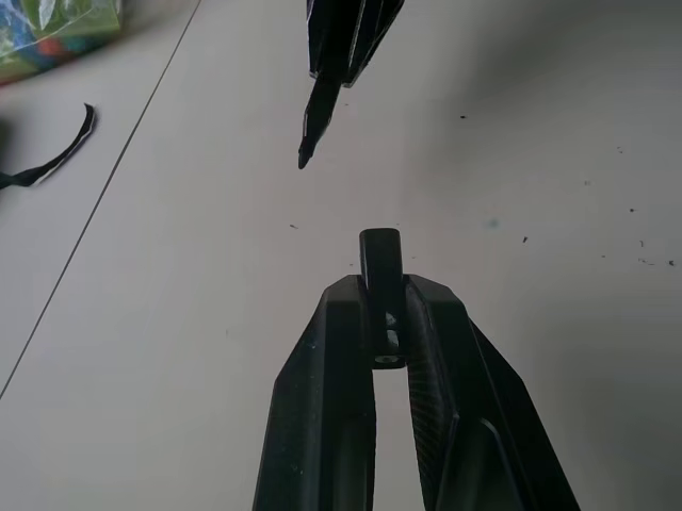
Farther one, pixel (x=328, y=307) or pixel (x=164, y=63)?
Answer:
pixel (x=164, y=63)
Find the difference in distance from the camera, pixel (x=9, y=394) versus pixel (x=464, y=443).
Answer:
~10.2 cm
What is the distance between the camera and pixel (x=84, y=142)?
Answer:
~25.6 cm
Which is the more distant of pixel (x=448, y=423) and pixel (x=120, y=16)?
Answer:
pixel (x=120, y=16)
